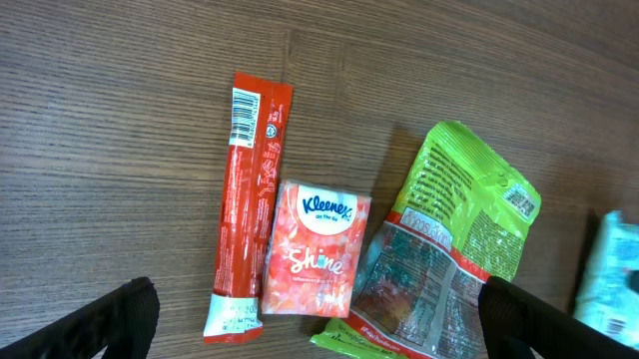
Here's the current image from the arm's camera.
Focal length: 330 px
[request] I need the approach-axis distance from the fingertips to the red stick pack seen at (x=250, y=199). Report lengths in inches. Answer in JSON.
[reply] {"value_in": 3.5}
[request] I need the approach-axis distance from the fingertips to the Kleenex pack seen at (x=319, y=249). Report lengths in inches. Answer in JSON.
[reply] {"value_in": 2.9}
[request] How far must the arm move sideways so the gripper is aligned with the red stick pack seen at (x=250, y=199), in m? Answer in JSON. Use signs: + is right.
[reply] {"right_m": -0.039}
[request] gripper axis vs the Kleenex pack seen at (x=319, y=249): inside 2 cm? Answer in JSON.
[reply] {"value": false}
